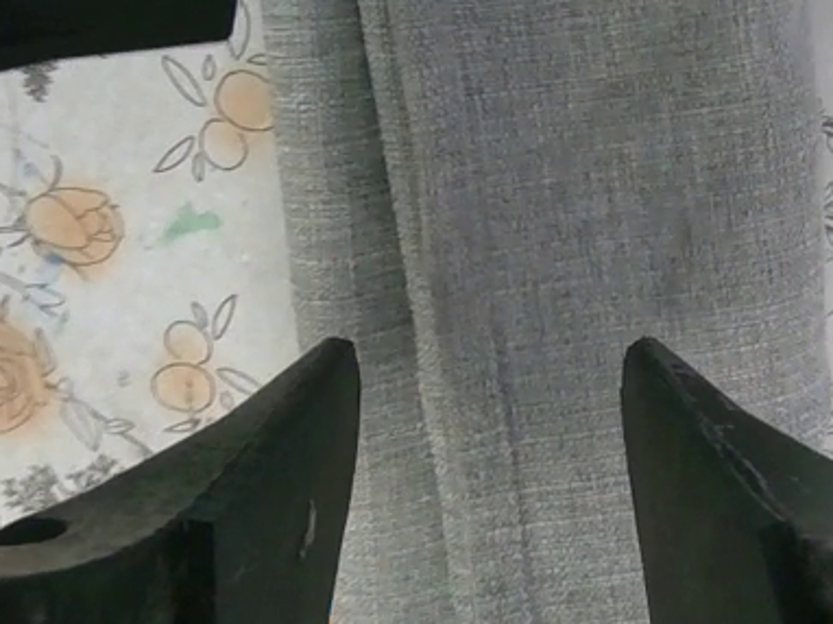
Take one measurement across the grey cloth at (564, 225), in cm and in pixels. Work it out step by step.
Physical span ~ 9.4 cm
Opposite edges: (290, 240), (819, 212)
Span in the image = sqrt((819 - 290)**2 + (240 - 212)**2) = 530 px
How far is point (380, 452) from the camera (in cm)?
18.1
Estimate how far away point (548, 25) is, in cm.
15.7
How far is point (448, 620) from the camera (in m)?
0.19
